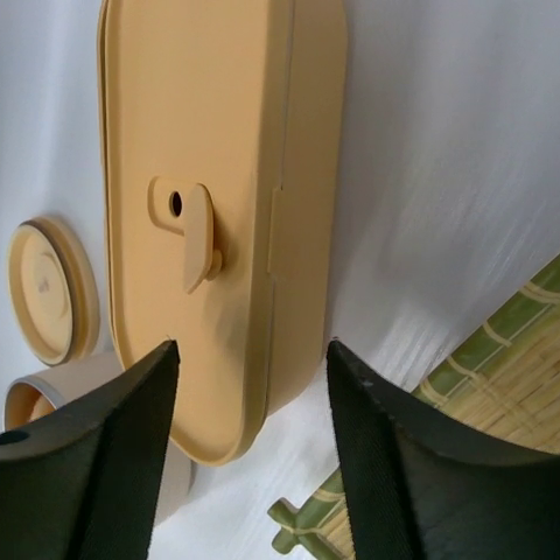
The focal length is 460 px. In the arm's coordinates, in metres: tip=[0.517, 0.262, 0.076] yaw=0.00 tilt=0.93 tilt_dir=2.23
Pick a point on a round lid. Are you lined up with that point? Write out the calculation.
Round lid: at (50, 279)
Where the gripper would land if lowered vertically: (250, 346)
Error right in the image ≈ -0.228 m
Error up in the image ≈ -0.011 m (as if seen from straight overhead; perspective puts the point's pixel above the landing spot)
Image right, in the arm's axes = (cos(yaw), sin(yaw)) = (cos(0.00), sin(0.00)) = (1.000, 0.000)
Image up, in the arm's axes = (-sin(yaw), cos(yaw)) = (0.000, 1.000)
Move = error right × image right + error up × image up = -0.228 × (1.000, 0.000) + (-0.011) × (0.000, 1.000) = (-0.228, -0.011) m
Goal = tip + move = (0.517, 0.262) + (-0.228, -0.011) = (0.289, 0.251) m
Length of the move = √((-0.228)² + (-0.011)²) = 0.228 m
Lined up (within 0.02 m)? 0.228 ≥ 0.02, so no
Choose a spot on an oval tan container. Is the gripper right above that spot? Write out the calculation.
Oval tan container: at (222, 90)
Where the gripper would land if lowered vertically: (250, 346)
Error right in the image ≈ -0.011 m
Error up in the image ≈ 0.080 m
Image right, in the arm's axes = (cos(yaw), sin(yaw)) = (cos(0.00), sin(0.00)) = (1.000, 0.000)
Image up, in the arm's axes = (-sin(yaw), cos(yaw)) = (0.000, 1.000)
Move = error right × image right + error up × image up = -0.011 × (1.000, 0.000) + 0.080 × (0.000, 1.000) = (-0.011, 0.080) m
Goal = tip + move = (0.517, 0.262) + (-0.011, 0.080) = (0.506, 0.342) m
Length of the move = √((-0.011)² + 0.080²) = 0.081 m
Lined up (within 0.02 m)? 0.081 ≥ 0.02, so no
